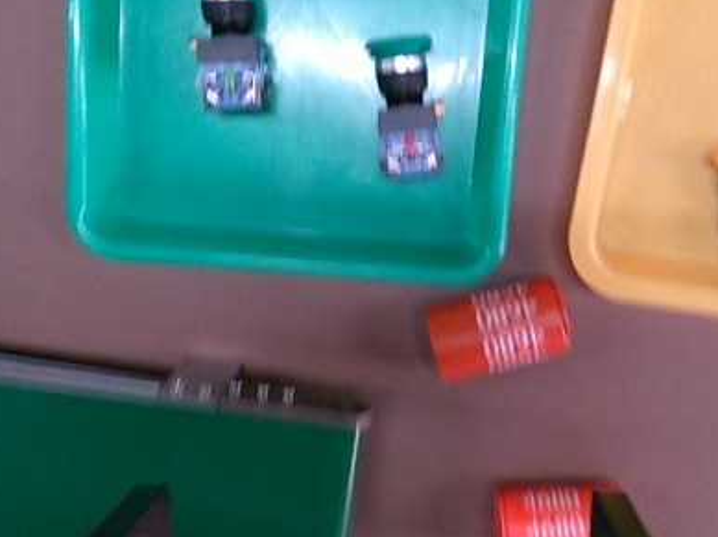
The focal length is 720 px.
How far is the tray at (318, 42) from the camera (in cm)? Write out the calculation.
True size ~ 25.0 cm
Endpoints: (69, 41), (525, 43)
Apparent size = sqrt((525 - 69)**2 + (43 - 41)**2) = 456 px
Distance = focal length * true size / apparent size = 720 * 25.0 / 456 = 39.5 cm
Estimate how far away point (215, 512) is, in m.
0.39
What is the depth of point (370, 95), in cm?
42.2
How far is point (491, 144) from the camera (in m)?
0.41
